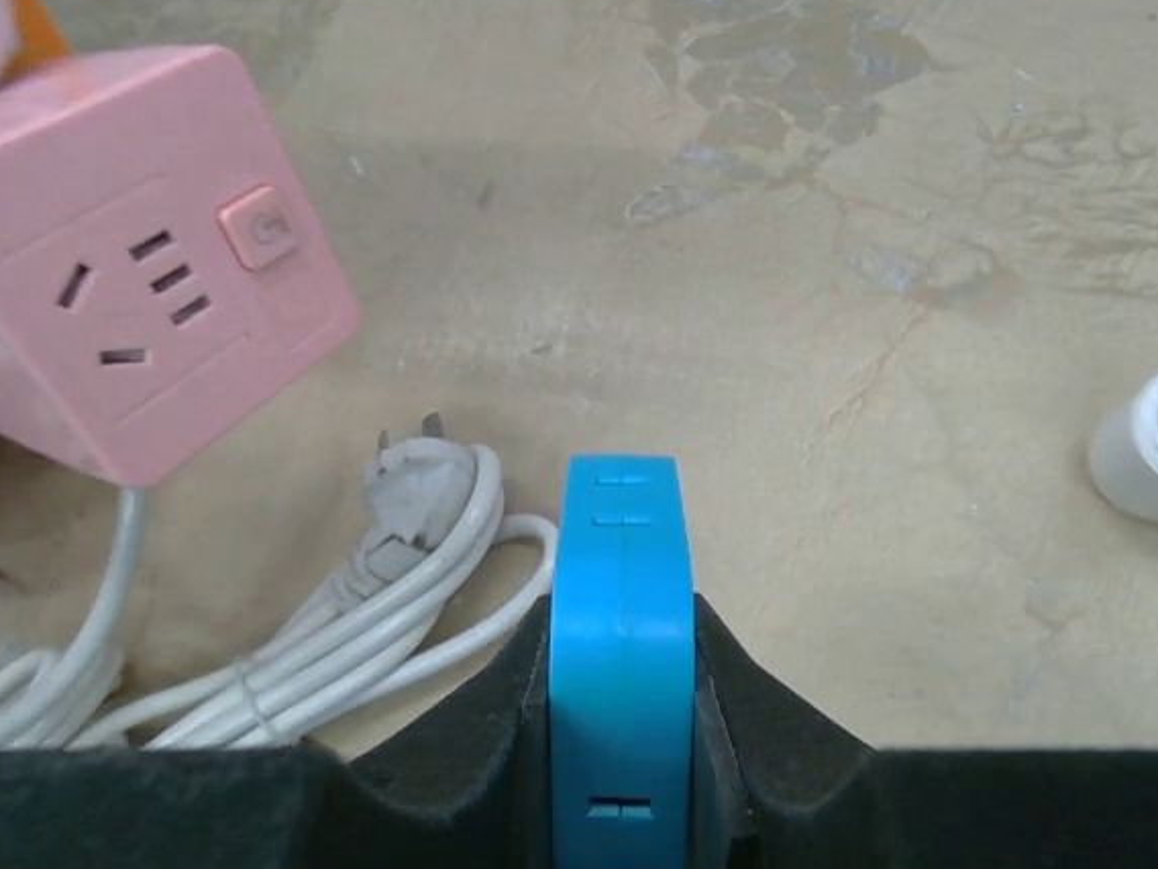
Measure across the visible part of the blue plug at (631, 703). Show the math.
Real size ≈ 1.6 cm
Endpoints: (549, 703), (694, 703)
Apparent size = 694 - 549 = 145 px
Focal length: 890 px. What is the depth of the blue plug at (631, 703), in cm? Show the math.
Depth = focal length · real size / apparent size = 890 · 1.6 / 145 = 9.8 cm
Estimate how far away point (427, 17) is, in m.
0.334
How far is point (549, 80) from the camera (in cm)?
31.9
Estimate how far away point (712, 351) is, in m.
0.285
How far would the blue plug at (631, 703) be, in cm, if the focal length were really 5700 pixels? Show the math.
Depth = focal length · real size / apparent size = 5700 · 1.6 / 145 = 62.9 cm
